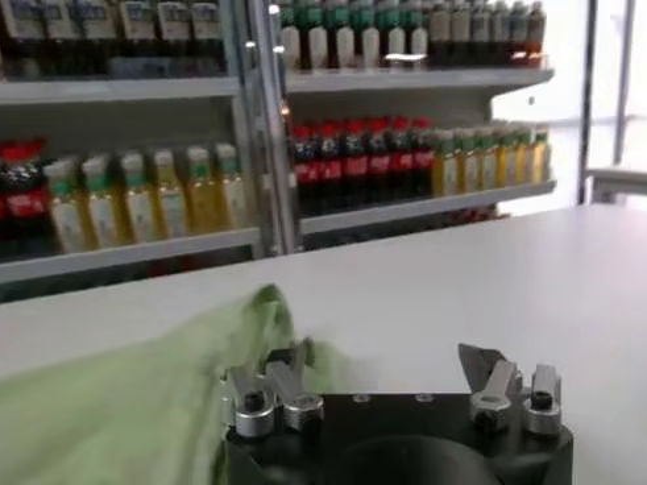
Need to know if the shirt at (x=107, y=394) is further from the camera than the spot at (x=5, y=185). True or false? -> false
